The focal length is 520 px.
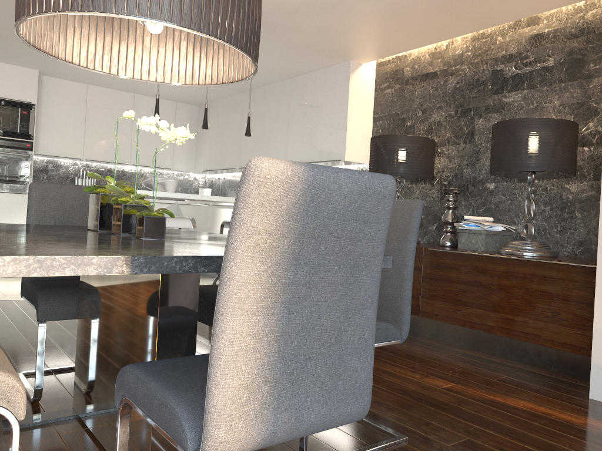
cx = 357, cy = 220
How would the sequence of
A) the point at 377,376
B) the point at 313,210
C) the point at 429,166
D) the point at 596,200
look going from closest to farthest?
the point at 313,210
the point at 377,376
the point at 596,200
the point at 429,166

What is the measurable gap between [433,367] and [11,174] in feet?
19.1

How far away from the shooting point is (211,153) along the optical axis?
7622mm

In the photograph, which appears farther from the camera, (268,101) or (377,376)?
(268,101)

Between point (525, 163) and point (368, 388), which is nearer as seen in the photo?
point (368, 388)

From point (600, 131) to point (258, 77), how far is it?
3.98 meters

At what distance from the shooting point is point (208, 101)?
7696mm

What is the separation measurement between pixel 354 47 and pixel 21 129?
437cm

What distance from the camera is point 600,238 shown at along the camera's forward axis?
2709 millimetres

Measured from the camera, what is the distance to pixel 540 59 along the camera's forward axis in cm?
407

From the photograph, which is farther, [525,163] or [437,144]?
[437,144]

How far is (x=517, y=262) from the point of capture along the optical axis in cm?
336

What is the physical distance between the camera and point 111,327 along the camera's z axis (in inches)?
71.2

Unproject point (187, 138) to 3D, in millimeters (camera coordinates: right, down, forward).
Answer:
(-671, -324, 2040)

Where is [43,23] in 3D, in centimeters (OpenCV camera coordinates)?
(-98, -62, 162)

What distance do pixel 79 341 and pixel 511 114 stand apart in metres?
3.50

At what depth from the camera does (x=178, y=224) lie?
12.3 ft

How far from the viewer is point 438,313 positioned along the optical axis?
384 cm

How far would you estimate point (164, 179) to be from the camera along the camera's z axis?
447 centimetres

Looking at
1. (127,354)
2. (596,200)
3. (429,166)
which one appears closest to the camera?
(127,354)

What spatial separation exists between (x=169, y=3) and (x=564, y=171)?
2759 mm

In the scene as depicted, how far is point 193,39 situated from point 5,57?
5.68 meters

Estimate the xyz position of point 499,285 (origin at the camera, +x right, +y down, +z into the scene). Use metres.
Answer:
(0.95, 0.43, 3.46)
